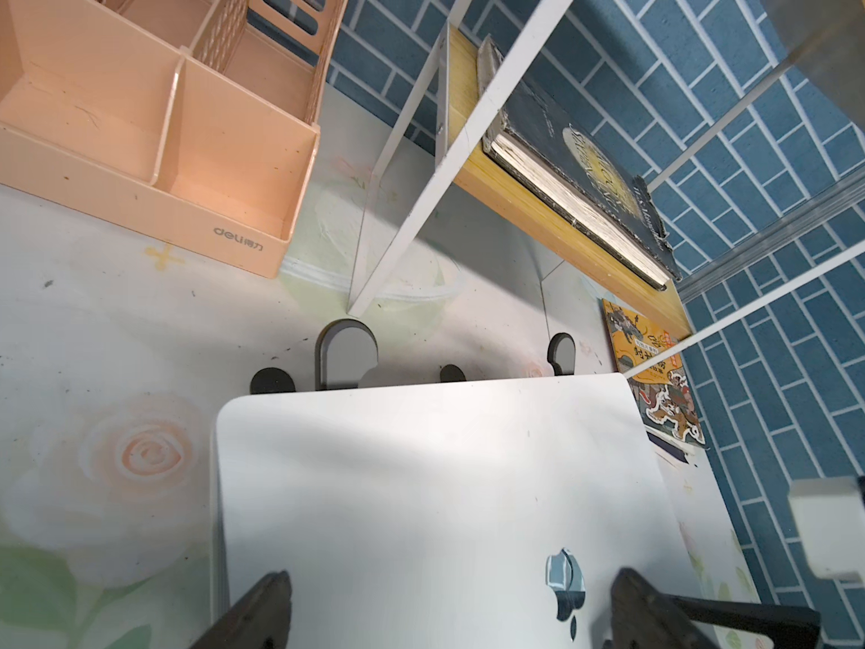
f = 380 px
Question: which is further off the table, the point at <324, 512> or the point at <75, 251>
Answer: the point at <324, 512>

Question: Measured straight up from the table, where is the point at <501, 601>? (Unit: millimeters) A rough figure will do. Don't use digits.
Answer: one hundred thirteen millimetres

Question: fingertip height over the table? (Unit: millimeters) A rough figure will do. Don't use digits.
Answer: one hundred seventy-nine millimetres

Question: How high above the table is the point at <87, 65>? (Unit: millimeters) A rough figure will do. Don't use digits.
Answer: fifty-eight millimetres

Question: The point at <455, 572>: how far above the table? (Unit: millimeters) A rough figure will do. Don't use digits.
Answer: one hundred fourteen millimetres

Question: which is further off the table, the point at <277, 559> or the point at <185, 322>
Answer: the point at <277, 559>

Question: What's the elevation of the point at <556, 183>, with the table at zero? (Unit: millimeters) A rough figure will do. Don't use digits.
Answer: one hundred seventy-five millimetres

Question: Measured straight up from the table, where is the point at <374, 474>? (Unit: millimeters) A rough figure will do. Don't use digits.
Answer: one hundred eighteen millimetres

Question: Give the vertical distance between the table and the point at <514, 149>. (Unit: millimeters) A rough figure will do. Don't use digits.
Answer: one hundred seventy-five millimetres

